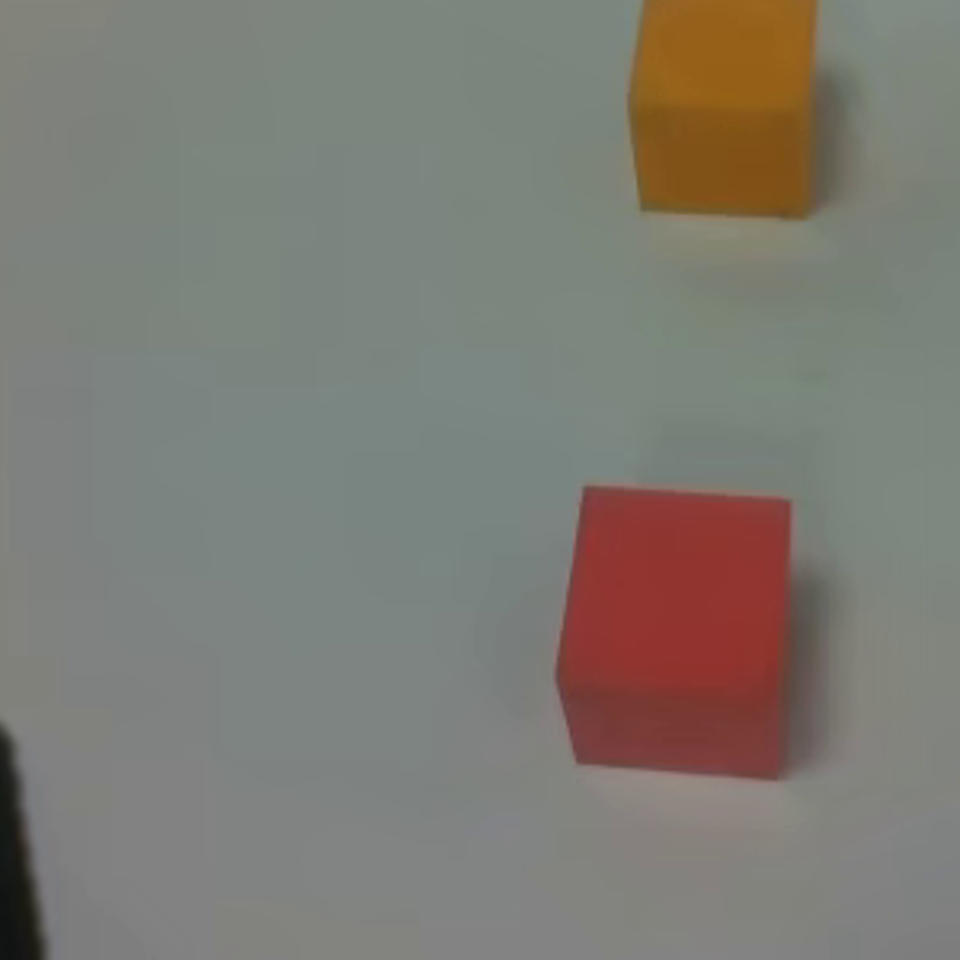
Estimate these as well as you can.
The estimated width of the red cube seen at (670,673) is 4.0 centimetres.
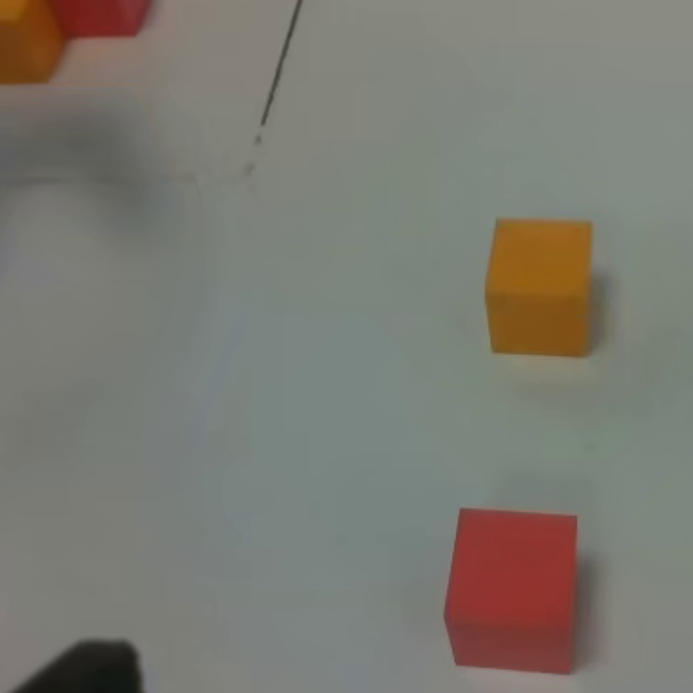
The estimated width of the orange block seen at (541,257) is 4.1 centimetres.
